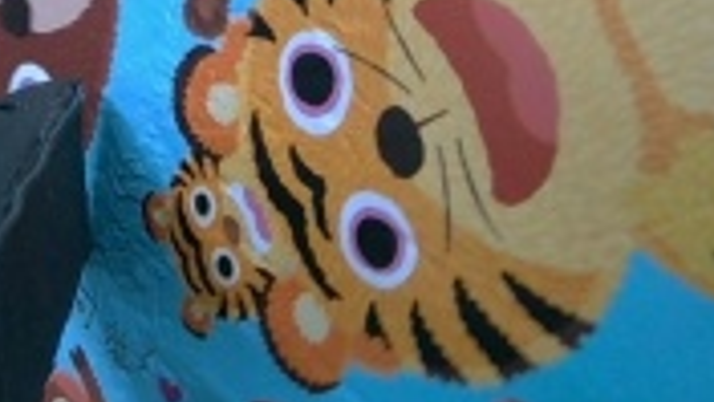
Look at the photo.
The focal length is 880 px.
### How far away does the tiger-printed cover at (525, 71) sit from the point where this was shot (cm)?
7.3 centimetres.

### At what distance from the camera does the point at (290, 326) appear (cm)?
9.2 centimetres.

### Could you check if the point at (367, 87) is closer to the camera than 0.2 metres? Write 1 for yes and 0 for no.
1

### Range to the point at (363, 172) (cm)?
8.3 centimetres.

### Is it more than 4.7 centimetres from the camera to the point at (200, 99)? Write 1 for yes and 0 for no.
1

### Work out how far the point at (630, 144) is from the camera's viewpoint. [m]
0.069 metres.

